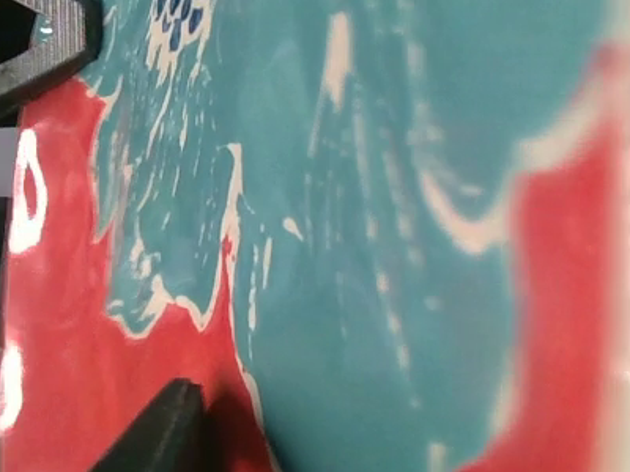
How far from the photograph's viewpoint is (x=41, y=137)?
18.8cm

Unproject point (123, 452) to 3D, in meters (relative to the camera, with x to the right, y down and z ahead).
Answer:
(-0.022, 0.024, 0.069)

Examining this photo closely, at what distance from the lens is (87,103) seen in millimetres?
171

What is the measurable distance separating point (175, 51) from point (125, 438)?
84 millimetres

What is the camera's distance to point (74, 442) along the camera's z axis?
0.500ft

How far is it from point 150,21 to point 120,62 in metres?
0.021

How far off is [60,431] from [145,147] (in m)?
0.079

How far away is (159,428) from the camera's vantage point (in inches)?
2.96

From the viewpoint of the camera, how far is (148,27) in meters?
0.139

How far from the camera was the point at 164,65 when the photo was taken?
0.132 metres

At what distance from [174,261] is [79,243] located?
61 millimetres

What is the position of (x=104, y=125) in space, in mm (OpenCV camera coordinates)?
(-57, -30, 160)

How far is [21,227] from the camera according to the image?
189 millimetres

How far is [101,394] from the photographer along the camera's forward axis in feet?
0.481

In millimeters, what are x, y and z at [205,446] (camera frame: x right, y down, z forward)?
(-16, 30, 89)

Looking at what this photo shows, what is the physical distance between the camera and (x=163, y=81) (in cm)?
13.1
